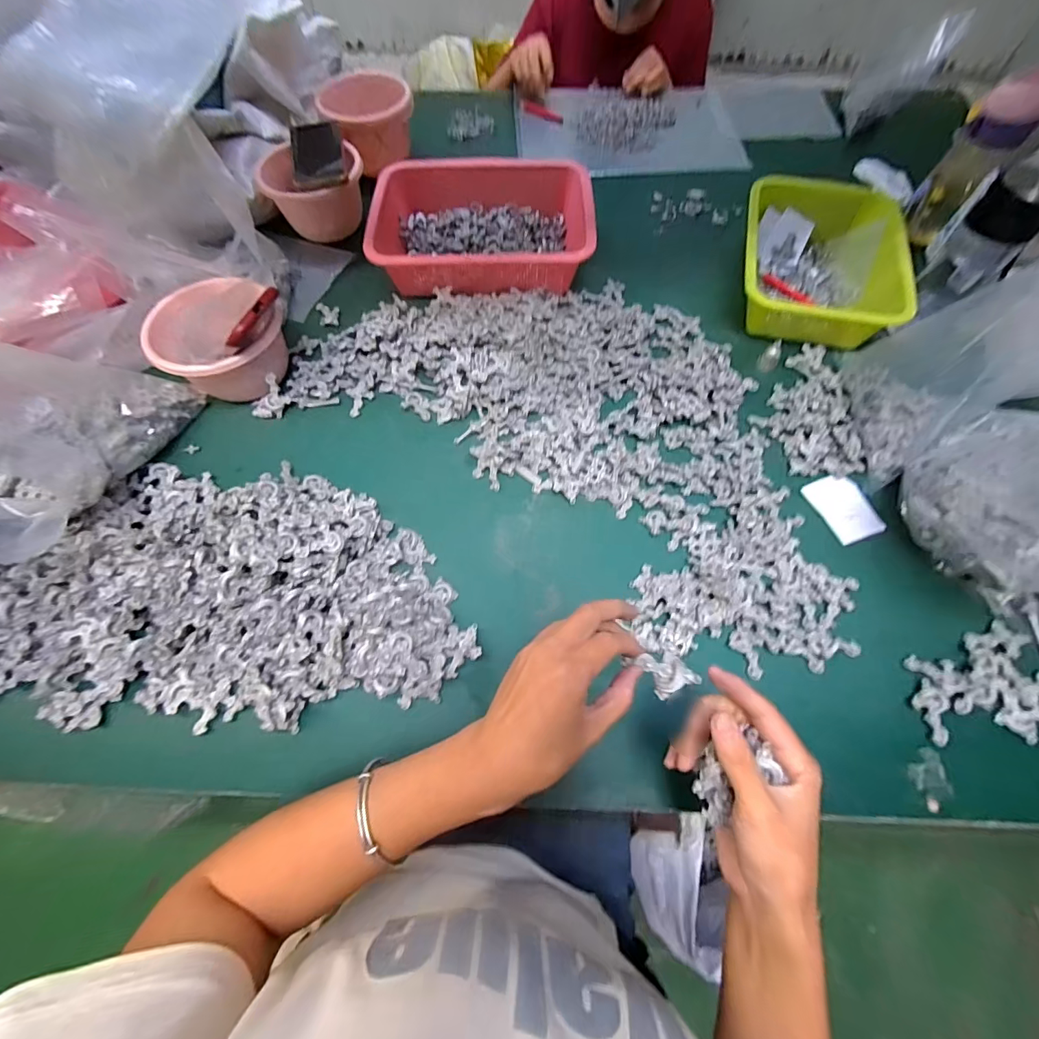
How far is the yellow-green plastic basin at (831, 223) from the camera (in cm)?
60.8
